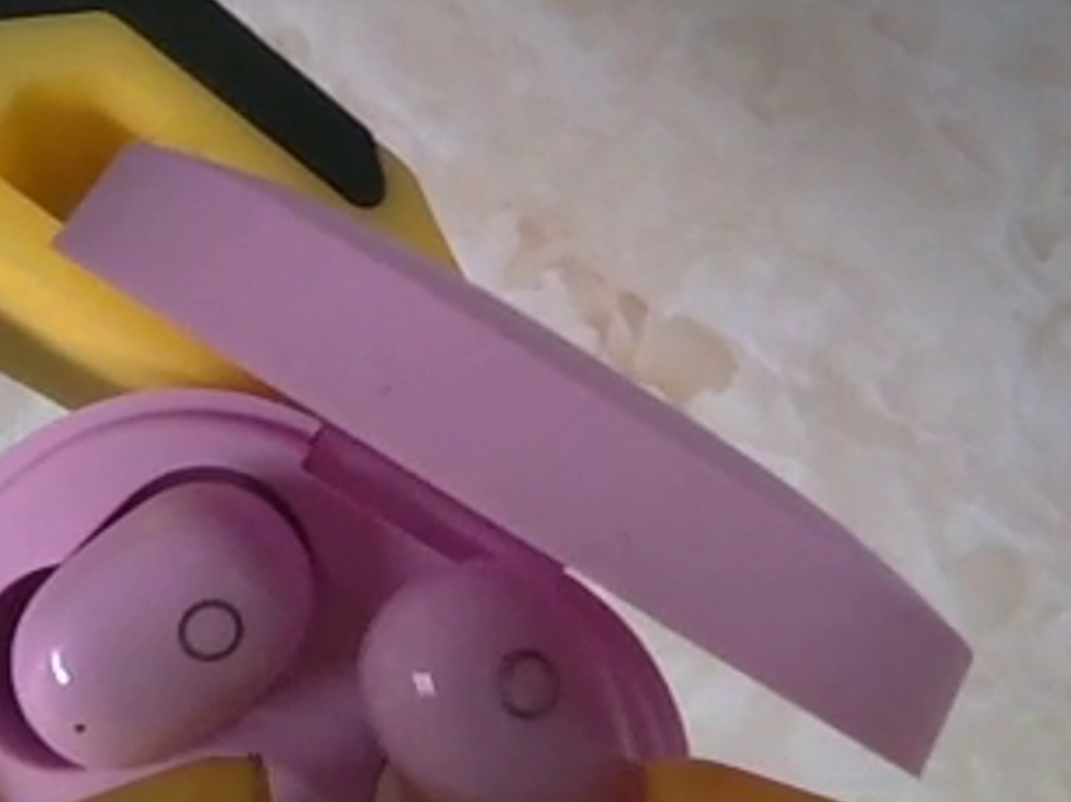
**Pushing the seated earbud near (x=148, y=649) from its right side in the image, would it travel toward the middle or the edge of the photo?**
the edge

**Does the seated earbud near (x=148, y=649) lie within pixel columns width / 2 to width?**
no

